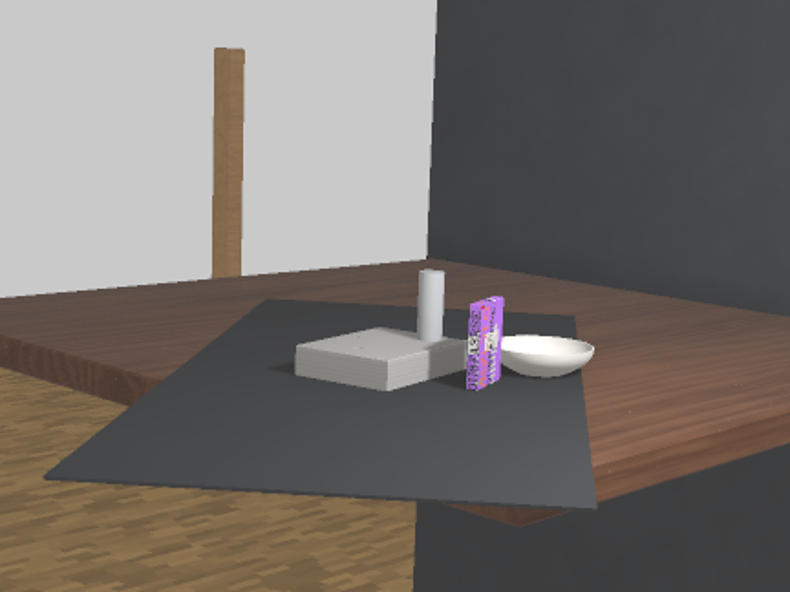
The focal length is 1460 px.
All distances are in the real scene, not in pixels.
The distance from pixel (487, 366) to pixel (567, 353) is 11.5 cm.
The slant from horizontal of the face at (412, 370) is 90 deg.
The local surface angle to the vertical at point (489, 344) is 0 deg.
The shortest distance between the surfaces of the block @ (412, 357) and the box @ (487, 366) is 3.3 cm.
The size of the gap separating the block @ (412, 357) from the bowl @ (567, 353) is 1.7 cm.
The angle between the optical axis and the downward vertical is 81 deg.
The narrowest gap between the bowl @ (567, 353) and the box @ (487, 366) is 1.0 cm.
